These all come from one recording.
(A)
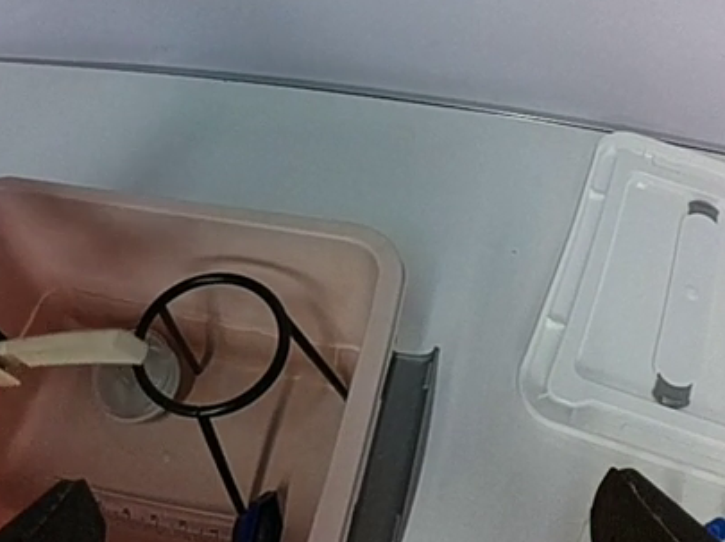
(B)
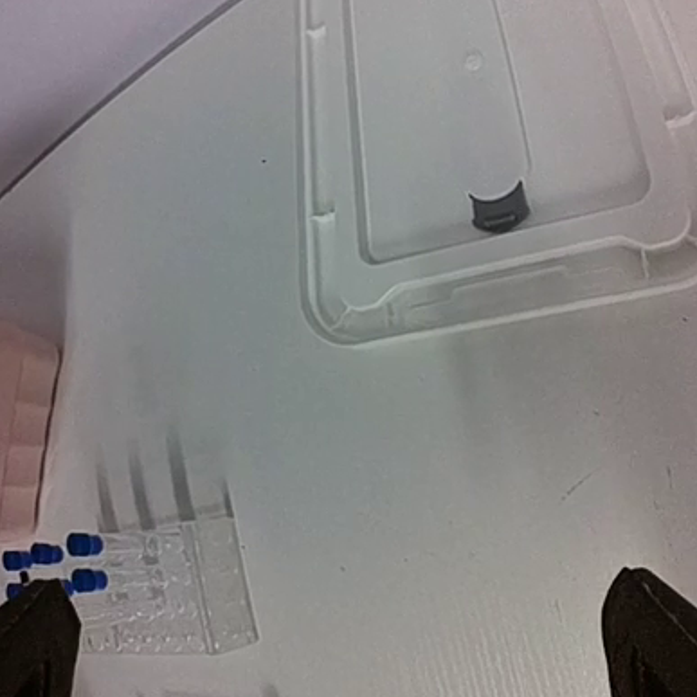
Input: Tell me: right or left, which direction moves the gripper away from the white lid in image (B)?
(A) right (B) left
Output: B
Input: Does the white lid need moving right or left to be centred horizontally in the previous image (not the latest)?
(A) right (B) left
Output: B
